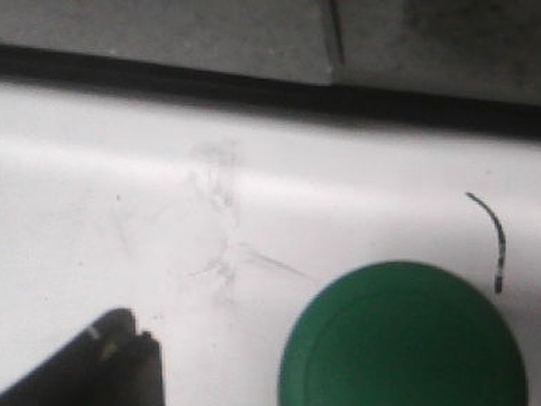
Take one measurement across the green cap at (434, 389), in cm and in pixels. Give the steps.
Physical span ≈ 3.8 cm
Edge pixels: (278, 389), (527, 389)
Span in the image = 527 - 278 = 249 px
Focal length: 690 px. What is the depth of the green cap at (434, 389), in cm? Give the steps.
Depth = focal length × physical span / span in the image = 690 × 3.8 / 249 = 10.5 cm
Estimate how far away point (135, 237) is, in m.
0.191
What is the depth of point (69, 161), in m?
0.197
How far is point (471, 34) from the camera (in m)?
0.119
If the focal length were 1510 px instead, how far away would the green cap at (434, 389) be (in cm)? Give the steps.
Depth = focal length × physical span / span in the image = 1510 × 3.8 / 249 = 23.0 cm
